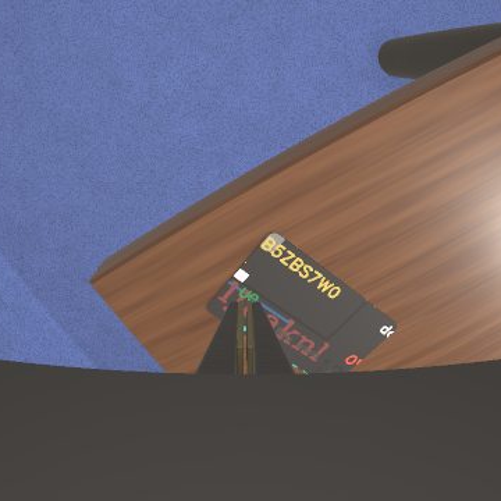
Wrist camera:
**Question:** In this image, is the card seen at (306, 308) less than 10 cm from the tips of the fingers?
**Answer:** Yes

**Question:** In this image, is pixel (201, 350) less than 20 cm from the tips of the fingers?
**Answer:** Yes

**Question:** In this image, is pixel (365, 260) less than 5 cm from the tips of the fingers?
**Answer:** No

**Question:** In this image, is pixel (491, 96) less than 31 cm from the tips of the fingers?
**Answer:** Yes

